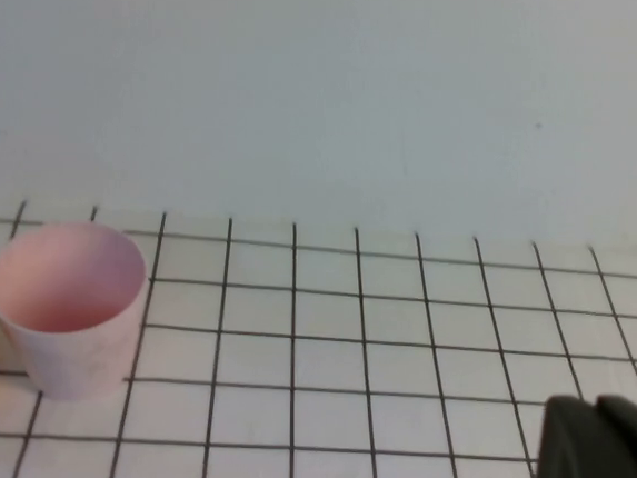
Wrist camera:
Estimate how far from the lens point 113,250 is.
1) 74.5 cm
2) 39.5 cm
2

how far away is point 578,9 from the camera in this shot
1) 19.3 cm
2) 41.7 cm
2

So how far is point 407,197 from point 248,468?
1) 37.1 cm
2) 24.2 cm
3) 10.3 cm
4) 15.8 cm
2

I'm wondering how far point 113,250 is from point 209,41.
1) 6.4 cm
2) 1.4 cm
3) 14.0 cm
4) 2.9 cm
3

